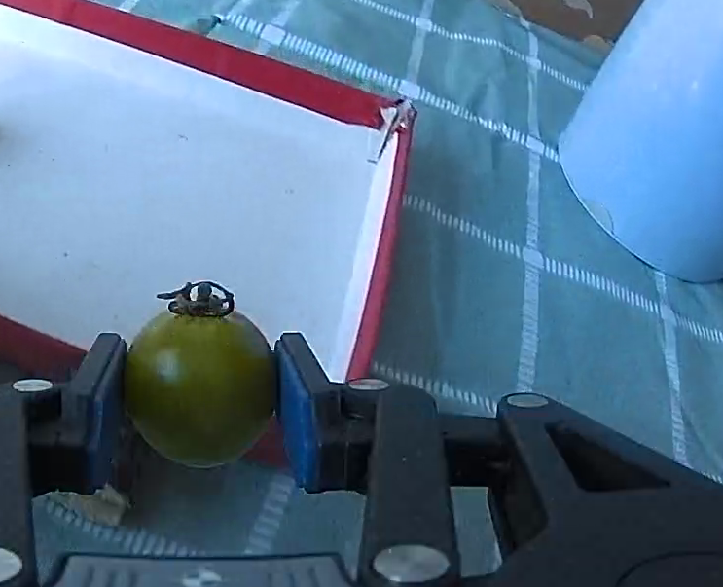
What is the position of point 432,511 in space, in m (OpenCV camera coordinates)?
(0.008, 0.022, 0.072)

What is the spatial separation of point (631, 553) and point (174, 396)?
0.087 m

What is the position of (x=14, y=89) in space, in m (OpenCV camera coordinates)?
(-0.166, -0.097, 0.313)

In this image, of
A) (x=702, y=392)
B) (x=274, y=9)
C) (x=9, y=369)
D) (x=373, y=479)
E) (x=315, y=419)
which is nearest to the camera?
(x=373, y=479)

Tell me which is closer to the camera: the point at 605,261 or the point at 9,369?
the point at 9,369

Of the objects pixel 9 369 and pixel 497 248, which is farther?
pixel 497 248

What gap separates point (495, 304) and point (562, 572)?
0.286 m

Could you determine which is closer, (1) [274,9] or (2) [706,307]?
(2) [706,307]

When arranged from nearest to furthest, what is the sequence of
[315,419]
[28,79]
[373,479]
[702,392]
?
[373,479], [315,419], [28,79], [702,392]

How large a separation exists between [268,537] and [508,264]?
0.634 feet

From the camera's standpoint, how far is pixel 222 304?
136mm

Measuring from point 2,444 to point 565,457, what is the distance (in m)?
0.068

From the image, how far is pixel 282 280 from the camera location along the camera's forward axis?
302 mm

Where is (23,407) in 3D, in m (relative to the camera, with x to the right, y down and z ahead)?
(-0.043, 0.016, 0.087)

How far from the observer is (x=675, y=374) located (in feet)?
1.179

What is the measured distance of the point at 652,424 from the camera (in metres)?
0.330

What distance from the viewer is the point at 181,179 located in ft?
1.038

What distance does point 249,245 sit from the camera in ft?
1.005

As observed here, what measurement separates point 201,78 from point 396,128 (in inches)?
3.97

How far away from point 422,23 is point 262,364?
434 millimetres

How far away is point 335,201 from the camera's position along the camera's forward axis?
34.2cm

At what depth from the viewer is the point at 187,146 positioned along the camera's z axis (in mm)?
329

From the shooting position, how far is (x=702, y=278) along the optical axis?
1.370 feet
